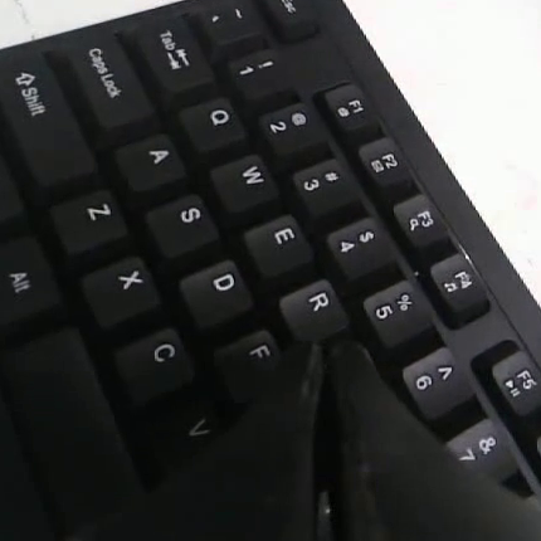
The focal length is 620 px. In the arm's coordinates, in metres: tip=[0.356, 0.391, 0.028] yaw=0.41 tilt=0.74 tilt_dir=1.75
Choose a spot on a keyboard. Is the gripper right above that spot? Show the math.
Keyboard: pixel (171, 194)
Where the gripper would land: (301, 426)
Offset right in the picture ≈ -0.033 m
Offset up in the picture ≈ 0.055 m
Picture right, in the arm's axes = (cos(yaw), sin(yaw)) = (cos(0.41), sin(0.41)) = (0.917, 0.399)
Picture up, in the arm's axes = (-sin(yaw), cos(yaw)) = (-0.399, 0.917)
Move = offset right × picture right + offset up × picture up = -0.033 × (0.917, 0.399) + 0.055 × (-0.399, 0.917) = (-0.052, 0.037) m
New position = tip + move = (0.356, 0.391) + (-0.052, 0.037) = (0.304, 0.428) m
Distance to move = √((-0.052)² + 0.037²) = 0.064 m
Lined up (within 0.02 m)? 0.064 ≥ 0.02, so no
